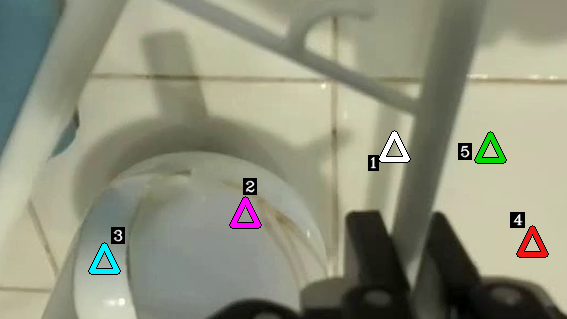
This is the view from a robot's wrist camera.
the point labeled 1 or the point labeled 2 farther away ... The point labeled 1
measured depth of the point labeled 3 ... 19 centimetres
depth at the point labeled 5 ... 24 centimetres
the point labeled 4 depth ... 27 centimetres
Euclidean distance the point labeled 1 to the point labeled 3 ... 10 centimetres
